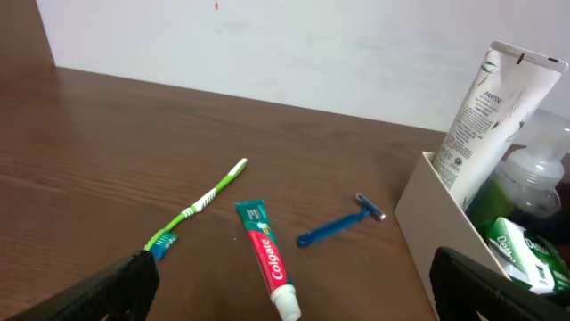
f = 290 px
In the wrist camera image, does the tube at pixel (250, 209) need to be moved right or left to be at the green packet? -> right
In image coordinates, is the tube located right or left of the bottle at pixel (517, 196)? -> left
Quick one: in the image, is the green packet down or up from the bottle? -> down
